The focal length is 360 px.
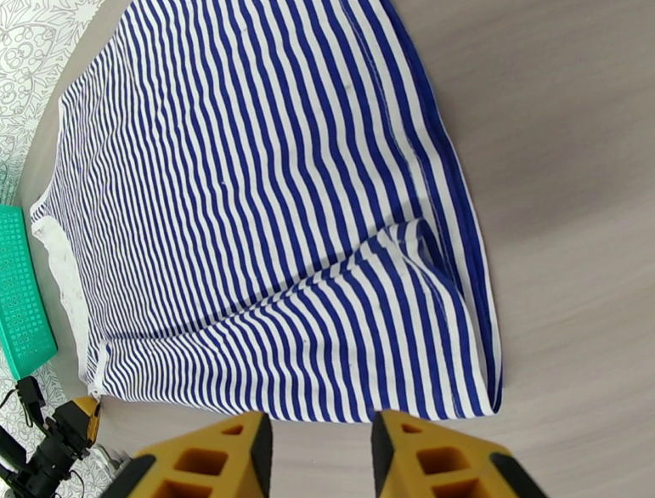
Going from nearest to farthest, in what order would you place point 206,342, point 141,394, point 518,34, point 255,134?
1. point 518,34
2. point 255,134
3. point 206,342
4. point 141,394

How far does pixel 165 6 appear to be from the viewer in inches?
7.65

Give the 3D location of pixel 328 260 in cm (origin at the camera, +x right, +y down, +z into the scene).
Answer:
(0.0, 0.5, 17.3)

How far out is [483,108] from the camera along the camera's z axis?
0.410 ft

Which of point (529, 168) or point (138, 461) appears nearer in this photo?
point (138, 461)

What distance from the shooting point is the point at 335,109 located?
0.155 meters

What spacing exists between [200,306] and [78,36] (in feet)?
1.230

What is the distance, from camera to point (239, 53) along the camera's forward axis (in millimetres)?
173

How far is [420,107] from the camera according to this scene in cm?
13.6

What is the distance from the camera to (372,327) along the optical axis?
0.165 meters

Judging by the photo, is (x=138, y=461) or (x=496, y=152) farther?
(x=496, y=152)

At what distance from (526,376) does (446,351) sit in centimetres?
4.1

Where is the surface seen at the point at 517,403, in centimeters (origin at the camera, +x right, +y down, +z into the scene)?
(9.0, 7.3, 13.8)

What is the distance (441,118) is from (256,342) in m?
0.155

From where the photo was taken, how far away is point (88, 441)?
0.347m

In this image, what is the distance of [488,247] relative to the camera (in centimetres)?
13.6

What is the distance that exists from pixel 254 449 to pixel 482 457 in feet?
0.165

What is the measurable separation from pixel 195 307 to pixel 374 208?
0.462 ft

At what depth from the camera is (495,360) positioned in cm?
14.1

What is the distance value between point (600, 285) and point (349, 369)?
12.7 cm

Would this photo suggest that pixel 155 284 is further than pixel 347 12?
Yes

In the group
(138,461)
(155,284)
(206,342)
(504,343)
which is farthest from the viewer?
(155,284)

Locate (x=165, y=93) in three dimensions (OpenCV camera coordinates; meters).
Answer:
(-0.110, -0.105, 0.206)
